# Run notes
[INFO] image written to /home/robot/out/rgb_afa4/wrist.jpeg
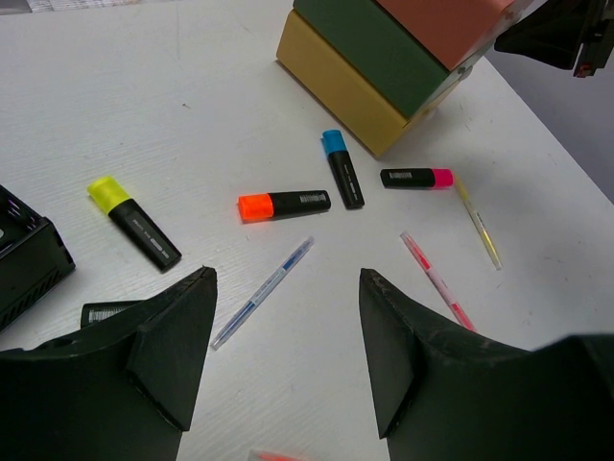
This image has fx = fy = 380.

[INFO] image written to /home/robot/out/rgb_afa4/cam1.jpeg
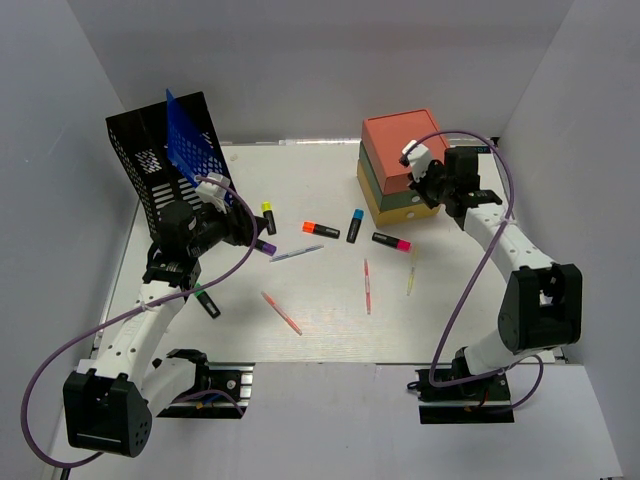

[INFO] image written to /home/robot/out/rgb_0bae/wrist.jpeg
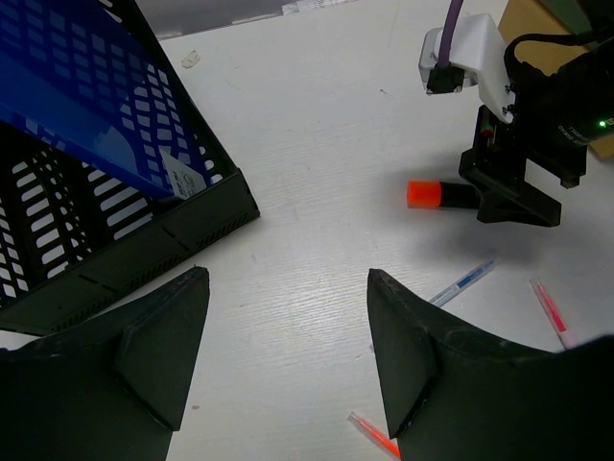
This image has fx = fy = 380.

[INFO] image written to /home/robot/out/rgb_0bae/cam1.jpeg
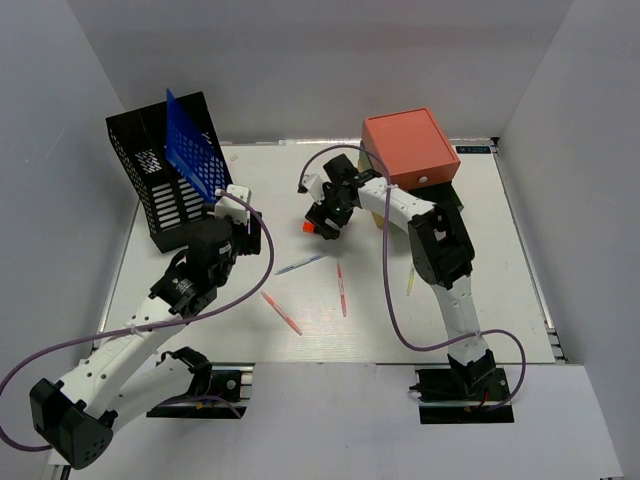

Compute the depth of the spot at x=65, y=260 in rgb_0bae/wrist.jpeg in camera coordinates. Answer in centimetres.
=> about 41.5 cm
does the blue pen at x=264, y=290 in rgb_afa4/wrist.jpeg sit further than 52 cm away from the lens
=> no
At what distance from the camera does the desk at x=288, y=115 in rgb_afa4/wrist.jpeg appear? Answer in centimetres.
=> about 48.2 cm
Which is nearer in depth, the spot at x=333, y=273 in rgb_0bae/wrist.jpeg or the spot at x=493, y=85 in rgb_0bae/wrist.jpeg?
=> the spot at x=493, y=85 in rgb_0bae/wrist.jpeg
